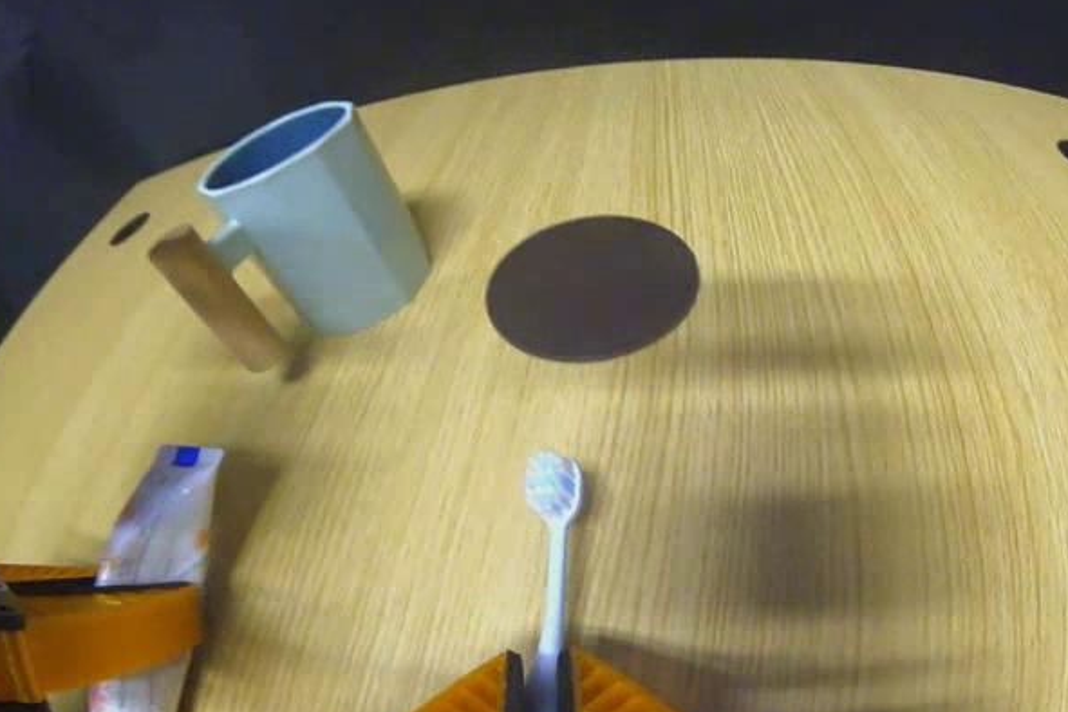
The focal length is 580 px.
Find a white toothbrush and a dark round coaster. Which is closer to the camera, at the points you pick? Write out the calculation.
White toothbrush: pixel (553, 477), depth ≈ 18.5 cm
Dark round coaster: pixel (593, 284), depth ≈ 23.9 cm
Comparison: 18.5 < 23.9
Closer to the camera: white toothbrush
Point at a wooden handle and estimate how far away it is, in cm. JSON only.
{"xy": [185, 261], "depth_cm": 17.2}
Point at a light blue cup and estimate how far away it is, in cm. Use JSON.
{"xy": [297, 185], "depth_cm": 18.2}
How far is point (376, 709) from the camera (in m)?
0.159
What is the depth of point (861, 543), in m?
0.152
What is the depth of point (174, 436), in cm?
25.7
